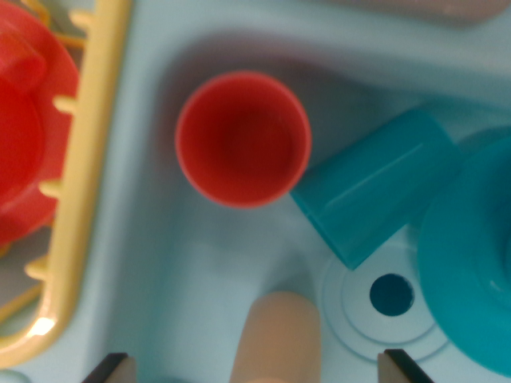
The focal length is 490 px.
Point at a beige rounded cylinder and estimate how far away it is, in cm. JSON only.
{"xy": [279, 347], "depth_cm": 15.4}
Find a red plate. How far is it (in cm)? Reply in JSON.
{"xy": [34, 129], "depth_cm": 18.6}
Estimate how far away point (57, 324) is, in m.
0.144
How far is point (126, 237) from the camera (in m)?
0.149
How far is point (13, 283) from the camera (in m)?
0.181
